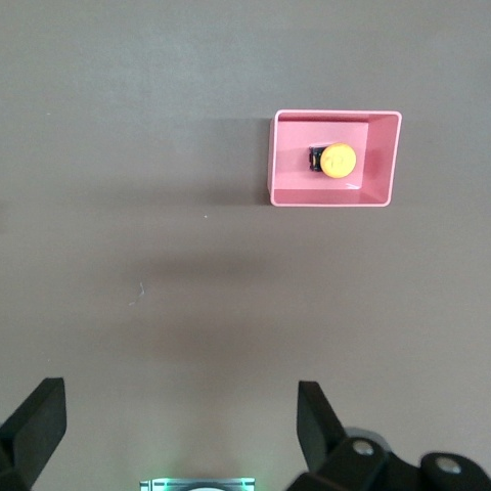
Does the yellow button at (339, 158) have to move left or right to be centred horizontally in the picture?
Left
Robot gripper fingers open to 0.05 m: is the yellow button at (339, 158) too wide to fit between them?
No
Looking through the camera, how would the yellow button at (339, 158) have to move, left/right, up/down and forward/back, to end up at the pink box at (370, 132)?
0.062 m right, 0.048 m up, 0.064 m forward
